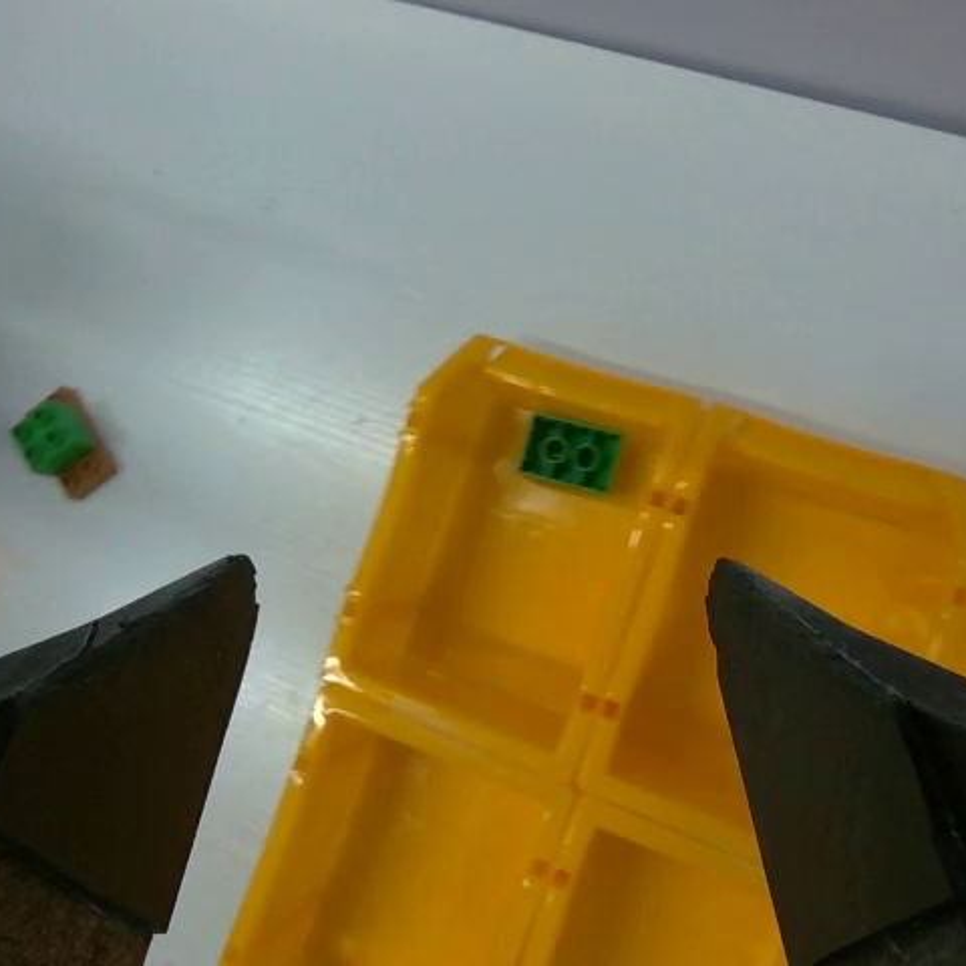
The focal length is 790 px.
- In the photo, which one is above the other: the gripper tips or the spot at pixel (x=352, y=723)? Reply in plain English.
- The gripper tips appear above the spot at pixel (x=352, y=723) in the photo.
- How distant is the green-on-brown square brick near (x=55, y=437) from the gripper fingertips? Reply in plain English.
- The gap between the jaw tips and the green-on-brown square brick near (x=55, y=437) is about 15.5 inches.
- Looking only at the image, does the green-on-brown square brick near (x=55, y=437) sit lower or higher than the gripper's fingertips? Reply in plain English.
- The green-on-brown square brick near (x=55, y=437) is higher in the image.
